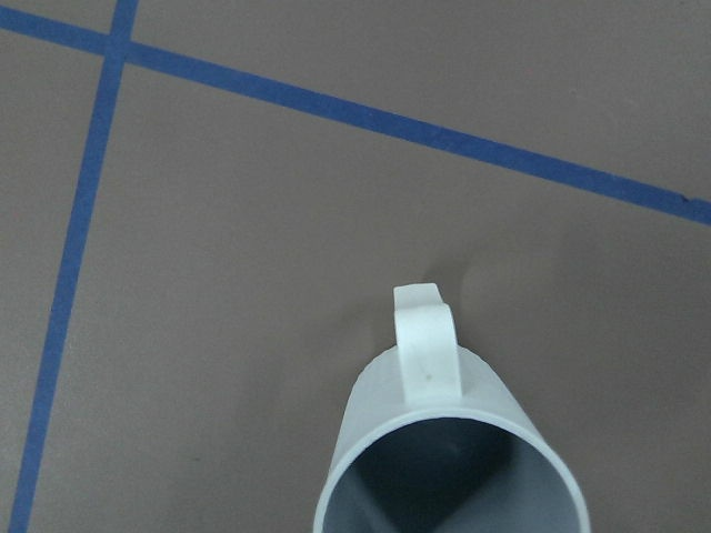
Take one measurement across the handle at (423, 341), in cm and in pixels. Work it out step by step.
Real size ≈ 1.9 cm
Edges: (396, 345), (456, 338)
Size in the image = √((456 - 396)² + (345 - 338)²) = 60 px
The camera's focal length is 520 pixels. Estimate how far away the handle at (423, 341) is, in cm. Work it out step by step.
Depth = focal length × real size / size in the image = 520 × 1.9 / 60 = 16.5 cm
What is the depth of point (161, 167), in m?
0.24
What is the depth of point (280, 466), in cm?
25.7
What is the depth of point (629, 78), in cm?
22.4
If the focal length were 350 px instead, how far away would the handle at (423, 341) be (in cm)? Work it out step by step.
Depth = focal length × real size / size in the image = 350 × 1.9 / 60 = 11.1 cm
